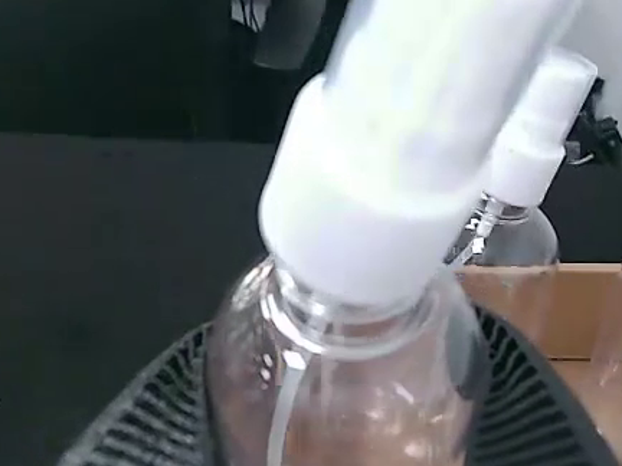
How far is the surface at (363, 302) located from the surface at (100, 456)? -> Taking depth into account, the surface at (363, 302) and the surface at (100, 456) are 3.9cm apart.
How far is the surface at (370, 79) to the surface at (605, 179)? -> A straight line from the surface at (370, 79) to the surface at (605, 179) would be 33.1cm long.
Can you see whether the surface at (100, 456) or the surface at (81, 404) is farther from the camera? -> Looking at the surface at (100, 456) and the surface at (81, 404), the one further back is the surface at (81, 404).
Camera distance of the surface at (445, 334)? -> The surface at (445, 334) has a depth from the camera of 9.7cm.
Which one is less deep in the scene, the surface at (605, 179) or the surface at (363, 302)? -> Between the surface at (605, 179) and the surface at (363, 302), the one more in the foreground is the surface at (363, 302).
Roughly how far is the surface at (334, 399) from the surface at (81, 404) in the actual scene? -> The real-world distance between the surface at (334, 399) and the surface at (81, 404) is approximately 19.1cm.
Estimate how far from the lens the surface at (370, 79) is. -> The surface at (370, 79) appears at a camera distance of 6.8cm.
